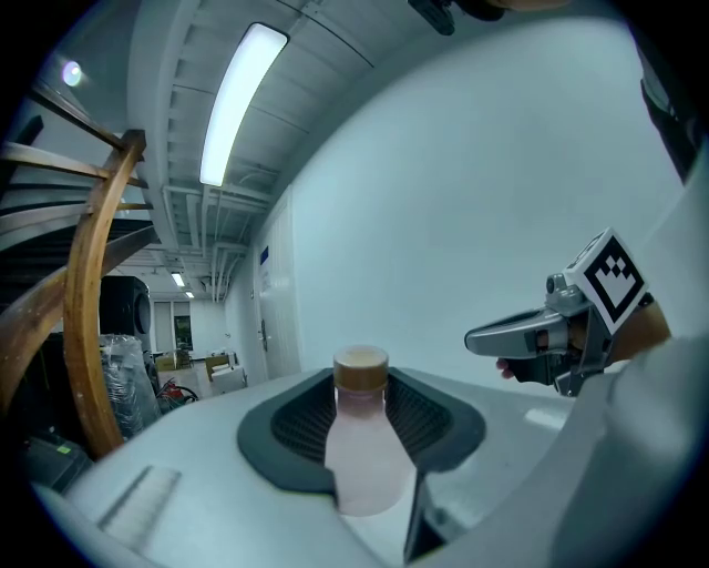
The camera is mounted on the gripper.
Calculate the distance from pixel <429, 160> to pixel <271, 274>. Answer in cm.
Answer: 134.3
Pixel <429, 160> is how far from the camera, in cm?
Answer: 43.5
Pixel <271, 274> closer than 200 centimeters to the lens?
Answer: Yes.
